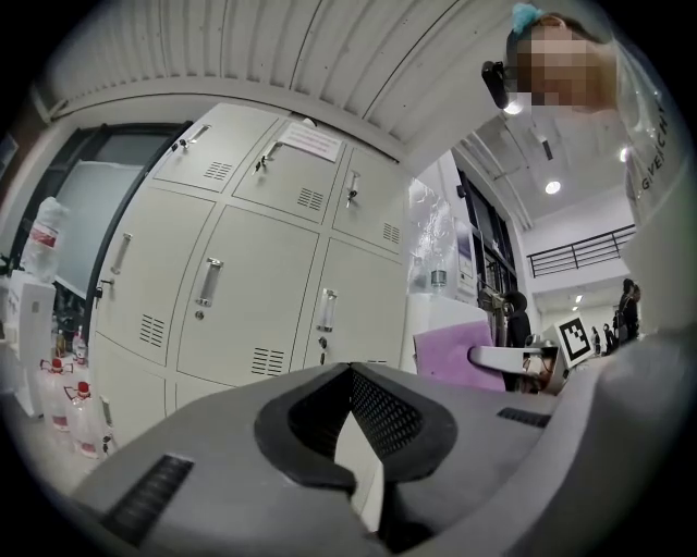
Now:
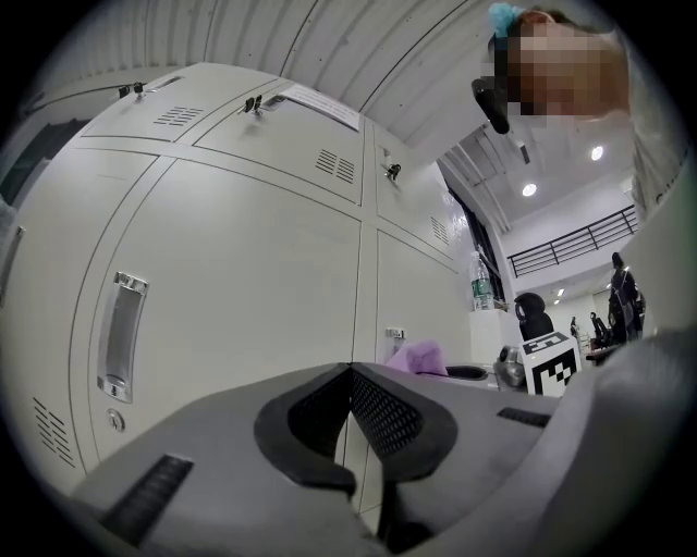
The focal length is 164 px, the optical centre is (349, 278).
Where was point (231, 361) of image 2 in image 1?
[254, 291]
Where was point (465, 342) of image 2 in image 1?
[397, 312]
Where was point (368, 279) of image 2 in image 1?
[318, 264]
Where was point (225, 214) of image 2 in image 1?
[253, 235]
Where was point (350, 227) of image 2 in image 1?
[312, 238]
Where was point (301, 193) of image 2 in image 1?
[287, 221]
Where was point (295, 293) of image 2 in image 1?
[281, 268]
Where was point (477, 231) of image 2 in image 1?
[496, 226]
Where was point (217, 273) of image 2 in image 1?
[251, 259]
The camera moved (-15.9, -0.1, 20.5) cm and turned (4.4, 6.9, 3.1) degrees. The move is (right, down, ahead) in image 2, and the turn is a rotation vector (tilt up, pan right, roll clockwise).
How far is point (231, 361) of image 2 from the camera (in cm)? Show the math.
In image 1: (254, 291)
Lens distortion: too large to triangulate
Estimated depth: about 11.0 cm
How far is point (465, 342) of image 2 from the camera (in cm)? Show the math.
In image 1: (397, 312)
Lens distortion: too large to triangulate
Estimated depth: about 30.5 cm
